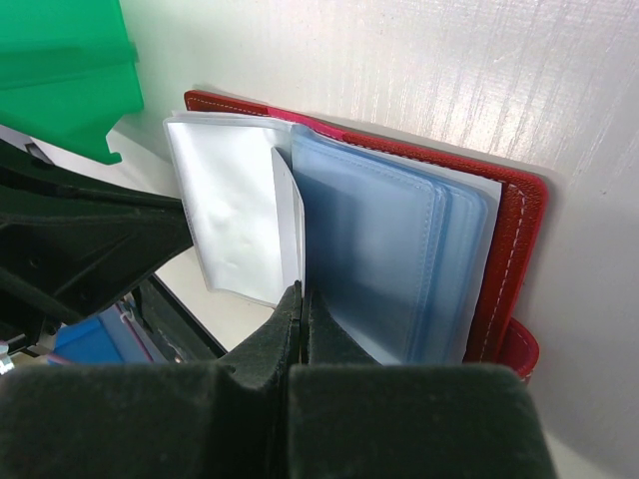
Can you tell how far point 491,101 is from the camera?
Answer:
around 0.091 m
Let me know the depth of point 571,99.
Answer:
around 0.079 m
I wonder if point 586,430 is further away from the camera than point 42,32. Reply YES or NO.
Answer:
NO
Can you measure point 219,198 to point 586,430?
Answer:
around 0.156 m
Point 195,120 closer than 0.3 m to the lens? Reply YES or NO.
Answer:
YES
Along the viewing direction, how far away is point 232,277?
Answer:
around 0.202 m
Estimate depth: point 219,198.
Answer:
around 0.177 m
